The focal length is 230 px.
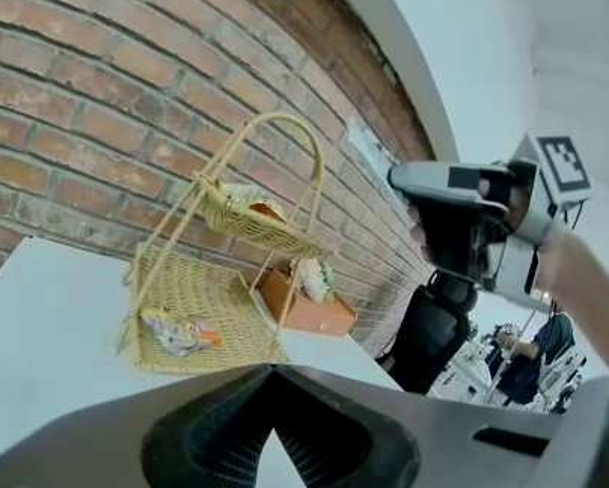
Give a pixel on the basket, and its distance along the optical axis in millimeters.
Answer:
(208, 324), 255 millimeters

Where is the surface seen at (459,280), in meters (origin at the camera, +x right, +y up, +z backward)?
(0.660, -0.148, -0.893)

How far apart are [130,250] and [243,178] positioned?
0.27 meters

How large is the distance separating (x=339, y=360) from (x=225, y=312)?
0.30 metres

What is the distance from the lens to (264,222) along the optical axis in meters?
0.20

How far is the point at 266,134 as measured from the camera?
428 millimetres

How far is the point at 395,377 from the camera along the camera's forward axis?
0.98 metres

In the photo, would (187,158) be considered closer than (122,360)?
No

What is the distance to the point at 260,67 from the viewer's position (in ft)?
1.18

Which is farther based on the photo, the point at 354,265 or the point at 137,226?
the point at 354,265

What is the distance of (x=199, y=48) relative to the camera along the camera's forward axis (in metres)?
0.28

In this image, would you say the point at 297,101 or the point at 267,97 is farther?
the point at 297,101

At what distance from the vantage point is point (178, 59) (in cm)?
27.4

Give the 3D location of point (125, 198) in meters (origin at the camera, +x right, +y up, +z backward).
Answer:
(-0.302, 0.084, -0.315)

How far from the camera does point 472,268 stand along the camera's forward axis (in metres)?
0.21

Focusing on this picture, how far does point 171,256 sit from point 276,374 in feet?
1.18

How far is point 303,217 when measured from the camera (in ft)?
1.92

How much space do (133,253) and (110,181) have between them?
14.4 centimetres
